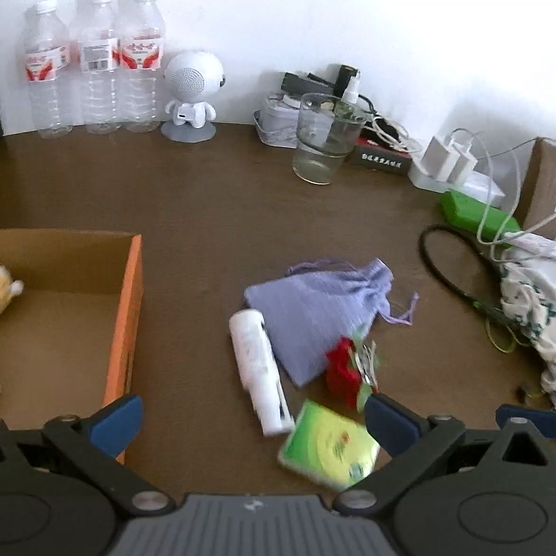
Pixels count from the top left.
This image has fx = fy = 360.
(1) Suppose the robot wants the white robot speaker to leave its view as fast as possible. Should it rotate the camera right or left?
Solution: Right.
(2) In a left-right mirrored copy of the photo, which side of the white robot speaker is the green packet at (330, 446) on, left or right?
Solution: Left.
(3) Which would survive longer if the image were gradually cropped from the right: the red flower trinket or the white tube?
Solution: The white tube.
(4) If you push the orange cardboard box at (125, 323) toward the centre of the photo, on which side of it are you, left or right?
Solution: Left.
